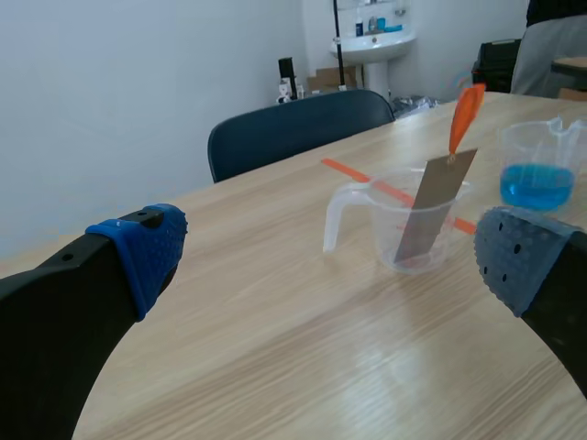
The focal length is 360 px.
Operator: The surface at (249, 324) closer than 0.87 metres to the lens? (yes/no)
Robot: Yes.
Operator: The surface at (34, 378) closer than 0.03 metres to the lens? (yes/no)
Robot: No.
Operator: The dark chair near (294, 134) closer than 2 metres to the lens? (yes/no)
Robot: Yes.
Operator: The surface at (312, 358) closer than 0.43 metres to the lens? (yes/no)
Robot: Yes.
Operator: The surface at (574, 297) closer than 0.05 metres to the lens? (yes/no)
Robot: No.
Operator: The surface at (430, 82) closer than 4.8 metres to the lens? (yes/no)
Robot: Yes.
